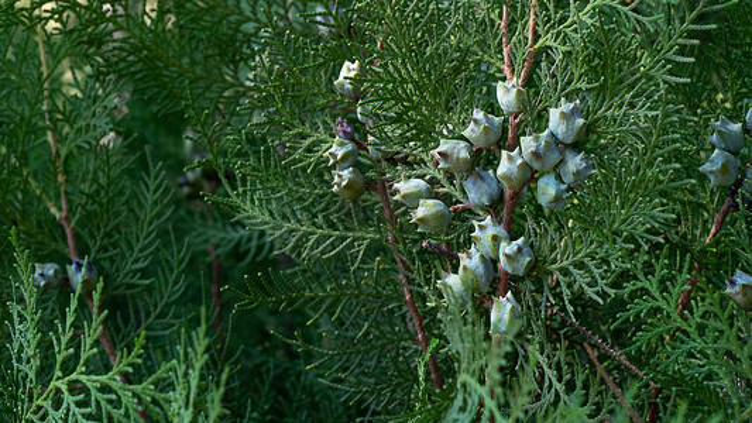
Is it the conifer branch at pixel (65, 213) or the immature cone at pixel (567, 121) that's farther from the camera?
the conifer branch
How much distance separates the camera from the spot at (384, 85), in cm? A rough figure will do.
47 cm
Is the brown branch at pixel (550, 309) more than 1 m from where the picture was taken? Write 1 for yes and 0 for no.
0
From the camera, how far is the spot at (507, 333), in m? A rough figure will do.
0.44 m
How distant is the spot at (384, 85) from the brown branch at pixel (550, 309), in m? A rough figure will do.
0.12 m
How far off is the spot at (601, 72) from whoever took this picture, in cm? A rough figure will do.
46 cm
